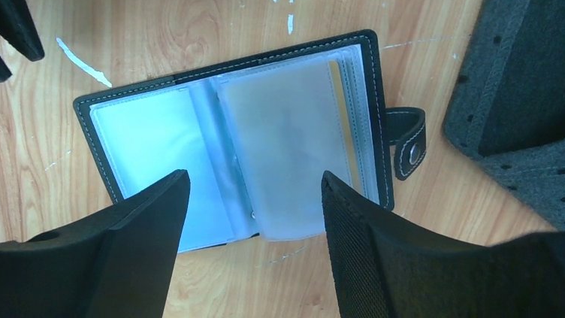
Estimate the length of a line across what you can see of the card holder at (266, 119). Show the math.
Physical size ≈ 17.3 cm
Edges: (107, 187), (423, 113)
Size in the image = √((423 − 107)² + (187 − 113)²) = 325 px
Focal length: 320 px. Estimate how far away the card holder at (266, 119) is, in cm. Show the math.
Depth = focal length × physical size ÷ size in the image = 320 × 17.3 ÷ 325 = 17.0 cm
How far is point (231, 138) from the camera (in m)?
0.163
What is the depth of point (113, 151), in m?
0.169
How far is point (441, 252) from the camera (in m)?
0.047
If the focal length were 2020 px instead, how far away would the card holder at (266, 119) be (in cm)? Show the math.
Depth = focal length × physical size ÷ size in the image = 2020 × 17.3 ÷ 325 = 107.5 cm
